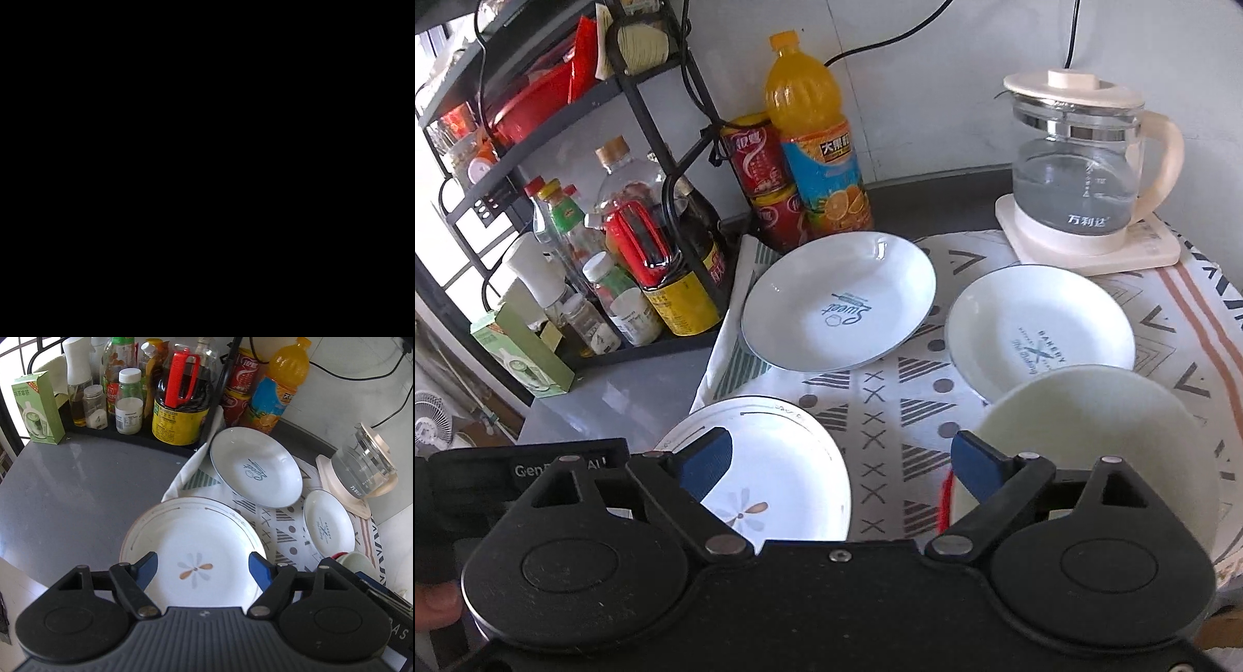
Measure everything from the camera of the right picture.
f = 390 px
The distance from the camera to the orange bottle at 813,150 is 378 mm.
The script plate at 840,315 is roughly 201 mm across.
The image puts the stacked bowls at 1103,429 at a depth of 191 mm.
